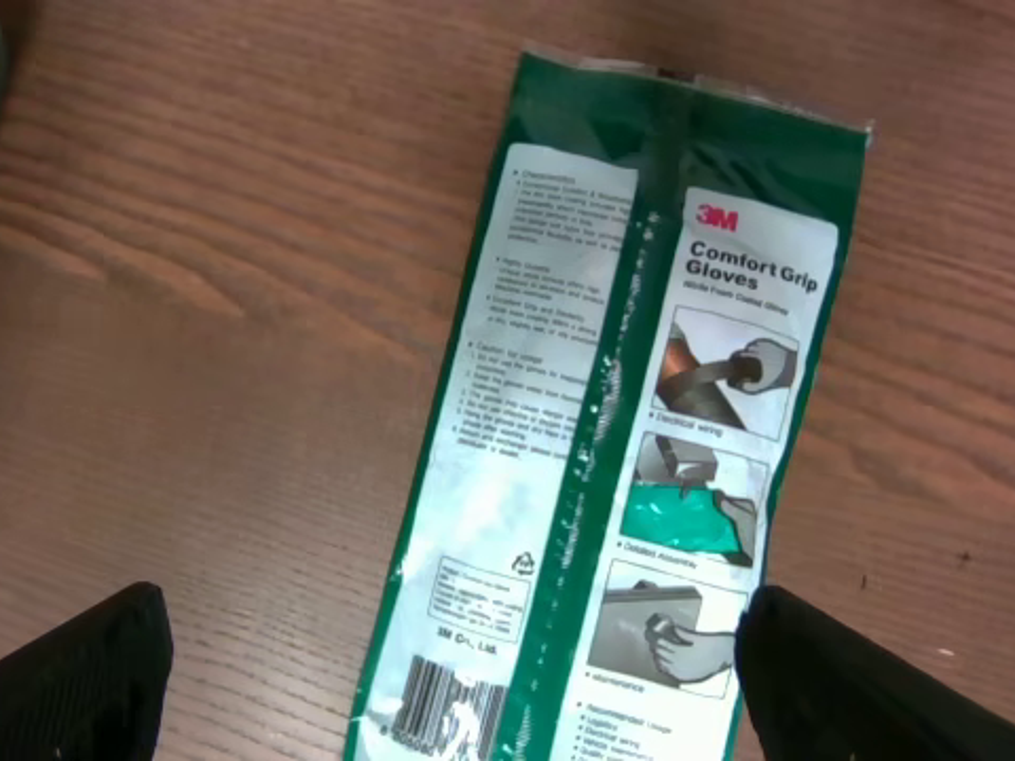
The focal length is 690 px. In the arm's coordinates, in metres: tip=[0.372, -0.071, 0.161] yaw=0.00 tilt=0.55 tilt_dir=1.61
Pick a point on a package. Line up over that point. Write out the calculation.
Package: pixel (669, 210)
Spot straight below the gripper: (453, 514)
Error right in the image: about 0.079 m
Error up in the image: about 0.113 m
Image right, in the arm's axes = (cos(yaw), sin(yaw)) = (cos(0.00), sin(0.00)) = (1.000, 0.000)
Image up, in the arm's axes = (-sin(yaw), cos(yaw)) = (0.000, 1.000)
Move = error right * image right + error up * image up = 0.079 * (1.000, 0.000) + 0.113 * (0.000, 1.000) = (0.079, 0.113) m
Target = tip + move = (0.372, -0.071) + (0.079, 0.113) = (0.451, 0.042) m
Distance to move = sqrt(0.079^2 + 0.113^2) = 0.138 m
Lined up before the move (within 0.02 m)? 0.138 >= 0.02, so no
